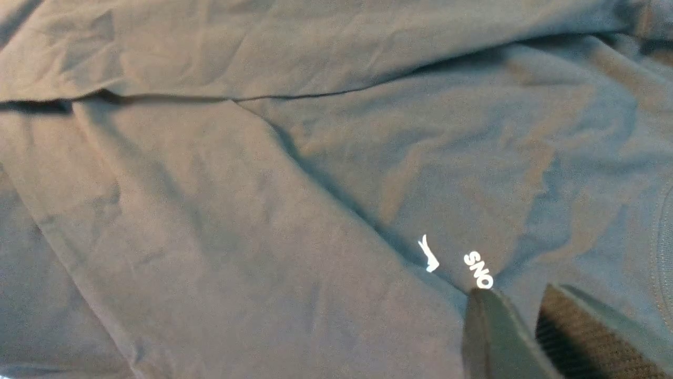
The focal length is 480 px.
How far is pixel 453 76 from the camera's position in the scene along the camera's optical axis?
0.319m

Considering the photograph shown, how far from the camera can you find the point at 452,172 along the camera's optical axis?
299mm

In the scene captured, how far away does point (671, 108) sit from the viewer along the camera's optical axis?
294 millimetres

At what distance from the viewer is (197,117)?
34.3 cm

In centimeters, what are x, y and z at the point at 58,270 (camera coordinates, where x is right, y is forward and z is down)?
(-18.6, 32.1, 5.1)

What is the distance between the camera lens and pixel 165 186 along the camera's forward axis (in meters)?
0.320

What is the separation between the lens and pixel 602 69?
1.012ft

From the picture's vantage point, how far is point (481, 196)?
0.294m

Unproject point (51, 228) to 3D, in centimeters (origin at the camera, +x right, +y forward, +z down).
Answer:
(-19.2, 32.4, 2.3)

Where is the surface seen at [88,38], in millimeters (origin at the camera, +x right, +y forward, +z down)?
(-197, 382, -124)

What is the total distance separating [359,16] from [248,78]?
9.0 centimetres

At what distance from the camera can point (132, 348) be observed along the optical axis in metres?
0.297

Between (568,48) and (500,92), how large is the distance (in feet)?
0.187

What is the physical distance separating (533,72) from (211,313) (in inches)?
10.08

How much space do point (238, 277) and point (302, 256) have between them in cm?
4.2

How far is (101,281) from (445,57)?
0.269 meters

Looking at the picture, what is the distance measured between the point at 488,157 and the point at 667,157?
104 millimetres

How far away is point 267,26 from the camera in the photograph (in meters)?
0.347
